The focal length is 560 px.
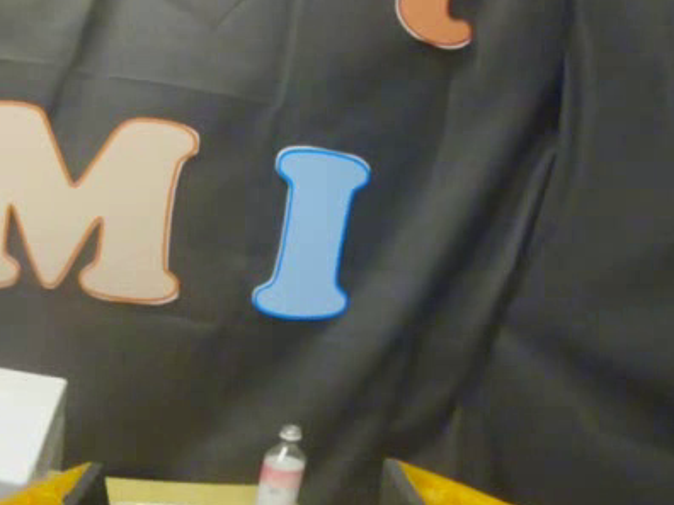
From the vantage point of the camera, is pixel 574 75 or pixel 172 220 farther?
pixel 574 75

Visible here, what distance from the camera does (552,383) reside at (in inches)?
35.29

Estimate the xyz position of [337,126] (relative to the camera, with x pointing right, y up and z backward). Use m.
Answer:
(0.006, 0.240, -0.906)

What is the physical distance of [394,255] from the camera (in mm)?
958

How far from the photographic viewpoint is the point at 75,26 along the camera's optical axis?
0.743 meters

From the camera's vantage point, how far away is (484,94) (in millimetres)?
1004

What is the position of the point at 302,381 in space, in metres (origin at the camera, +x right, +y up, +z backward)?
(-0.054, -0.247, -0.904)

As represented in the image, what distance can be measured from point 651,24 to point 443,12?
423 millimetres

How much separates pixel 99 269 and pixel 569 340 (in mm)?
788

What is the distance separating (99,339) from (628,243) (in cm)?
87.5

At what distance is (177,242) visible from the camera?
2.698 feet

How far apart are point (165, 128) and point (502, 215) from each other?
64.6 centimetres

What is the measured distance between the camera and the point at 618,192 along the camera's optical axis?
34.51 inches

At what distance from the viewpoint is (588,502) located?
0.744 m

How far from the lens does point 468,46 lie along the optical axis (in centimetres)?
100.3

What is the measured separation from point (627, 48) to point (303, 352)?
0.898 metres

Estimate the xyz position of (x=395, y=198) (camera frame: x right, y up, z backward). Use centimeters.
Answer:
(10.5, 10.7, -96.1)

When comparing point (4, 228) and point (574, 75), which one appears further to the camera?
point (574, 75)

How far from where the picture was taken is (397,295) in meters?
0.947

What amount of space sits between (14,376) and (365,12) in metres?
0.872
